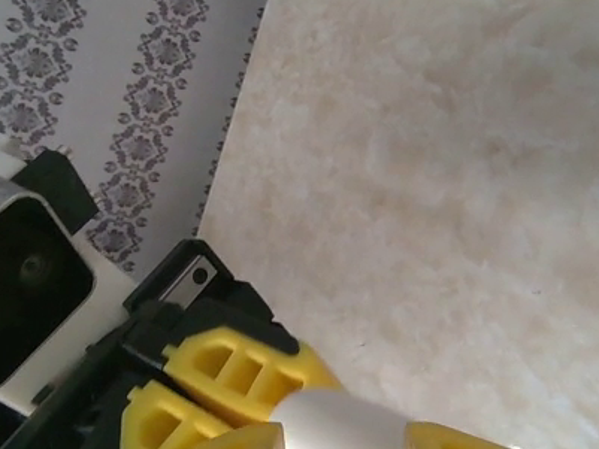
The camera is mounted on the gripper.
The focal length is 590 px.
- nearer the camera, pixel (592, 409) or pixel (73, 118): Pixel (592, 409)
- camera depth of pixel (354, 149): 53.6 centimetres
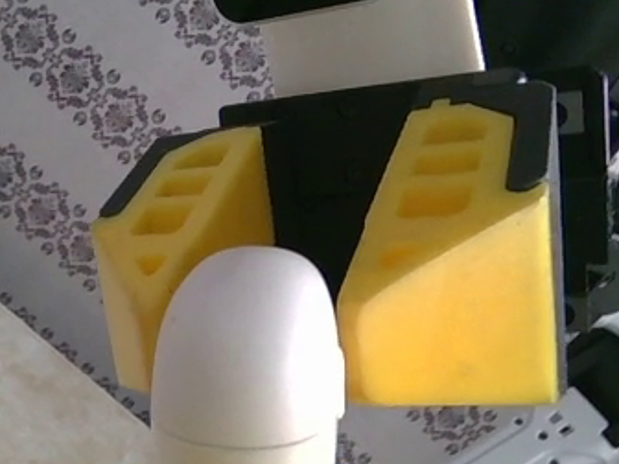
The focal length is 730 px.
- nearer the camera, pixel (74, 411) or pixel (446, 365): Pixel (446, 365)
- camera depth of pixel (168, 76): 71.8 centimetres
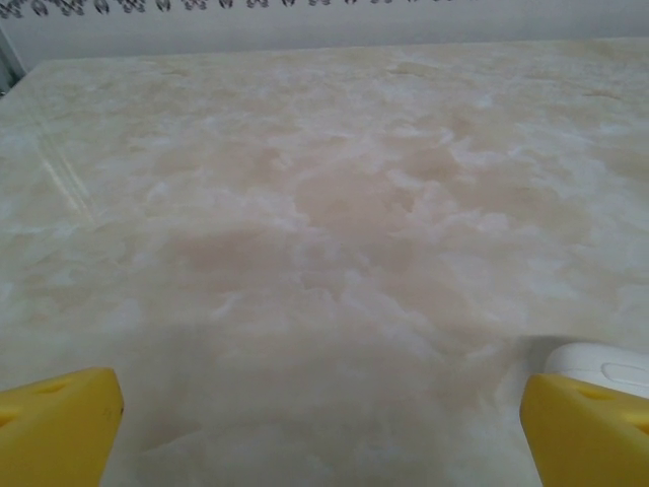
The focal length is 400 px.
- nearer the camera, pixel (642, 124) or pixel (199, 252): Pixel (199, 252)
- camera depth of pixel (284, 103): 32.5 centimetres
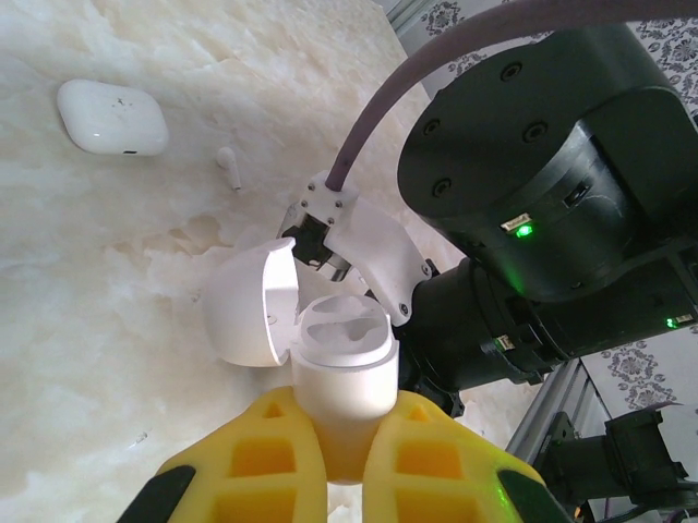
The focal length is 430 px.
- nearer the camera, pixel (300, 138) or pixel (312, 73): Pixel (300, 138)
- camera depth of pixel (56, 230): 21.7 centimetres
